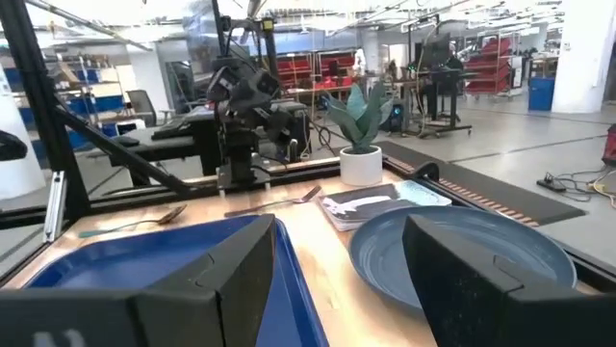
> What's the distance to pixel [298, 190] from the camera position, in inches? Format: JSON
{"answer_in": 31}
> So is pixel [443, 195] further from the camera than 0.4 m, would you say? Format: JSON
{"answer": true}
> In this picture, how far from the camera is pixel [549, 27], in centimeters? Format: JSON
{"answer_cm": 480}
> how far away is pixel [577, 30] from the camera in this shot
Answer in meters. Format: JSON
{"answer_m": 4.28}
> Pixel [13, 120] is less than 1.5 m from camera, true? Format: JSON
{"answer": false}
